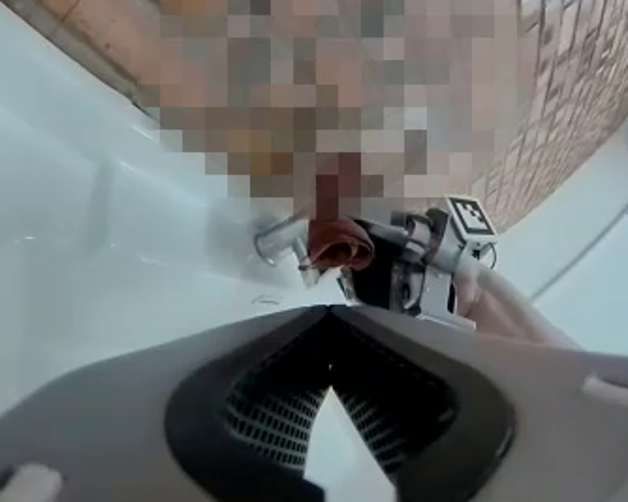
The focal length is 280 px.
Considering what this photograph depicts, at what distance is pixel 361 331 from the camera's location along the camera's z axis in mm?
94

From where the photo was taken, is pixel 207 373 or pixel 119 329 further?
pixel 119 329

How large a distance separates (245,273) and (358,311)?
0.858 feet

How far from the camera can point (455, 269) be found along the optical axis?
0.889 ft

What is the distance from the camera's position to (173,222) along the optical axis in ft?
0.86

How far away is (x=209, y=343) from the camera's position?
87 millimetres

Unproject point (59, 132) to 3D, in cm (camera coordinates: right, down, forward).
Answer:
(-19.8, -7.8, 16.3)

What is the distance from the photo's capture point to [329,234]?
0.921 feet

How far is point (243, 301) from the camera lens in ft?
1.12

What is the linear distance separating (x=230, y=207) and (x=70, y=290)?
0.19 m

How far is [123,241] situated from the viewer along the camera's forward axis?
8.54 inches

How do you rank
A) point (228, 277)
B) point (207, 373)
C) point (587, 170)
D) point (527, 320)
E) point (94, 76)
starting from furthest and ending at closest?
point (587, 170), point (228, 277), point (527, 320), point (94, 76), point (207, 373)

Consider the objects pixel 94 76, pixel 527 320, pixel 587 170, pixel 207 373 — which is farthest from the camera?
pixel 587 170

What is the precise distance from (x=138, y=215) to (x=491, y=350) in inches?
10.37

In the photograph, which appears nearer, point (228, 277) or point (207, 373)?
point (207, 373)

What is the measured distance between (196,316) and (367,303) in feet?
0.58

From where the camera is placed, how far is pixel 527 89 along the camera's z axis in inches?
15.82

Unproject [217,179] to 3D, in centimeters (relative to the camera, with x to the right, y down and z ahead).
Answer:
(-11.1, -7.8, 30.6)

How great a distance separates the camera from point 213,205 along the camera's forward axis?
30.7 centimetres

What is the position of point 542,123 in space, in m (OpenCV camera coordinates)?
(0.589, -0.294, 0.550)

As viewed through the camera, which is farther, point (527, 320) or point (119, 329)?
point (527, 320)

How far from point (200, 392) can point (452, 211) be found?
0.29 m

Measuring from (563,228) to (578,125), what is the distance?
0.83m
